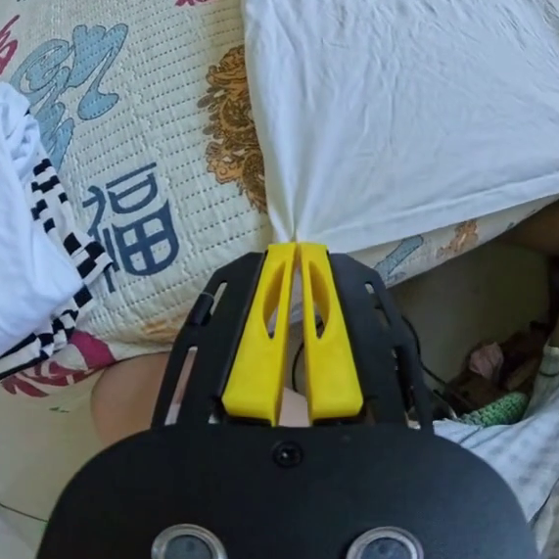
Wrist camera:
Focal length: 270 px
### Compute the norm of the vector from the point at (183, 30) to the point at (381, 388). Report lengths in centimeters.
29.9

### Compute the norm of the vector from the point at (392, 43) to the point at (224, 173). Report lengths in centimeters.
20.2

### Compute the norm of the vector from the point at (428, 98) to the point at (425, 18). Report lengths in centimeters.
11.2

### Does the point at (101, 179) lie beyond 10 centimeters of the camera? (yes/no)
Yes.

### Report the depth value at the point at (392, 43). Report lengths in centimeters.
17.9

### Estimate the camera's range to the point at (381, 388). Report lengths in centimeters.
6.7

